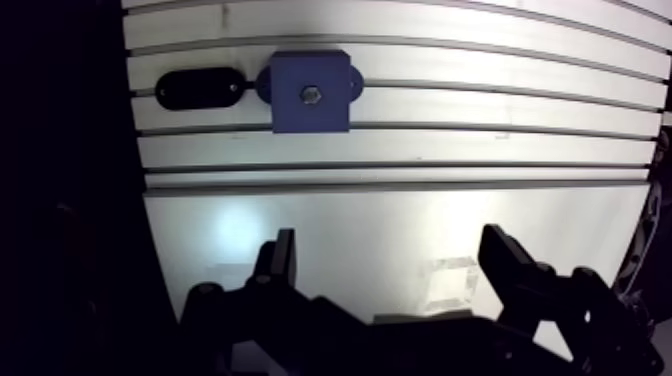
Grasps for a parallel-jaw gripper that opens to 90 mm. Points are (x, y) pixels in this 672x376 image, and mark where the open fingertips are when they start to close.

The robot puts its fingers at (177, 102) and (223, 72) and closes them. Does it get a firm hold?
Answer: No

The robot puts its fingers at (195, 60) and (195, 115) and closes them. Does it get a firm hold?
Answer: Yes

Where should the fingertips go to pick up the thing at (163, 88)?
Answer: [[198, 59], [201, 115]]

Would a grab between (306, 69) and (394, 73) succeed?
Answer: No

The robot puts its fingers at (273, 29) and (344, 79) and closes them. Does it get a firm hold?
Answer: No

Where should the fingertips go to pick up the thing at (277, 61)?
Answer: [[265, 89], [354, 89]]

